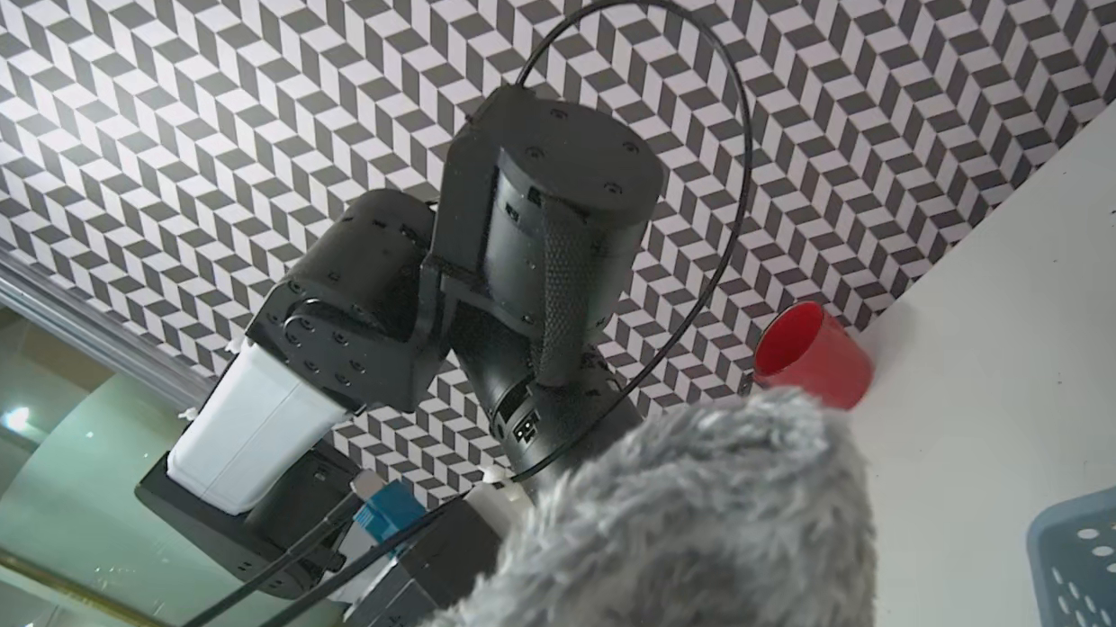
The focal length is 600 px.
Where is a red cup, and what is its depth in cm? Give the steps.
Position in the image: (814, 353)
Edge pixels: (762, 336), (873, 369)
Size in pixels = sqrt((873 - 762)**2 + (369 - 336)**2) = 116 px
Actual size ~ 11.2 cm
Depth = focal length * actual size / size in pixels = 600 * 11.2 / 116 = 57.9 cm
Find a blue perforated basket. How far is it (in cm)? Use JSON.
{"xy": [1098, 597], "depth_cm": 32.2}
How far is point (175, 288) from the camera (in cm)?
65.9
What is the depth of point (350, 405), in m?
0.281
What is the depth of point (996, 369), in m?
0.467
